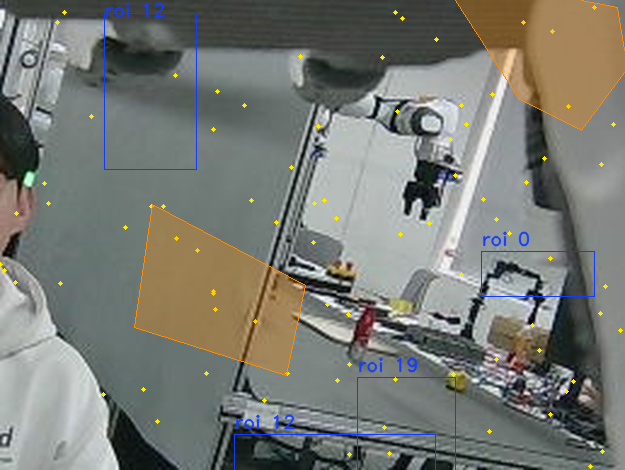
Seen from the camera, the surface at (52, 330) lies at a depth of 1.54 metres.
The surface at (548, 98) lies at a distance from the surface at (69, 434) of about 1.46 metres.
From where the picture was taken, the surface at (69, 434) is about 1.49 metres away.
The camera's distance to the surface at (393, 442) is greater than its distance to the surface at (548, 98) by 2.57 metres.
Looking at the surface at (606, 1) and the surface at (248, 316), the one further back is the surface at (248, 316).
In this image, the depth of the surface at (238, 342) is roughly 2.44 metres.
